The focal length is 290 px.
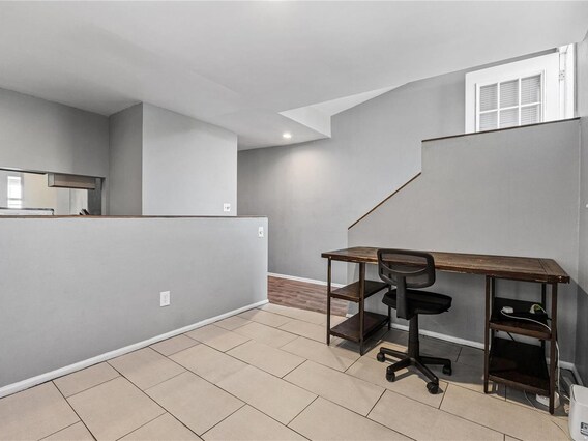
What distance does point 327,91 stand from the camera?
10.2 ft

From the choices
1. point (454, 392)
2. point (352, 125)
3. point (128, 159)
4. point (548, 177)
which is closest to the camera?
point (454, 392)

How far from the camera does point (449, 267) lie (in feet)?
6.58

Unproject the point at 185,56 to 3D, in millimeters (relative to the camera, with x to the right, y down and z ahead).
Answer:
(-884, -1350, 2468)

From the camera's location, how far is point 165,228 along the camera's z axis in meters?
2.88

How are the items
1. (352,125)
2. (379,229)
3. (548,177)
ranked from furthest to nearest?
1. (352,125)
2. (379,229)
3. (548,177)

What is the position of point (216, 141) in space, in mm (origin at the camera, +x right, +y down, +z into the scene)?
(-1167, -1209, 4560)

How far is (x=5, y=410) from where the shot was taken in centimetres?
186

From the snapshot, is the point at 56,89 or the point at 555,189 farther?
the point at 56,89

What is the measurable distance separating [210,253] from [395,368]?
2.15 m

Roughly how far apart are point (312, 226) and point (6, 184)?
13.1 feet

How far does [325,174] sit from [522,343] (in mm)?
3533

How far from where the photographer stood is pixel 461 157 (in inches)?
103

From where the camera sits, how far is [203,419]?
1.72 m

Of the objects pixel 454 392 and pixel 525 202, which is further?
pixel 525 202

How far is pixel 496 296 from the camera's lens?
2452 millimetres

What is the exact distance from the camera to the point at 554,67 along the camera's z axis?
2953mm

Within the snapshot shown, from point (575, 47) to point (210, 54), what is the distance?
9.81ft

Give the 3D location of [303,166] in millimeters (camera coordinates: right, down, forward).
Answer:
(191, -986, 5349)

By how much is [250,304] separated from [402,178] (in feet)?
9.09

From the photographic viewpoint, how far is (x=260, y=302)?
3.87 meters

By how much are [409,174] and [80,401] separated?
4.20m
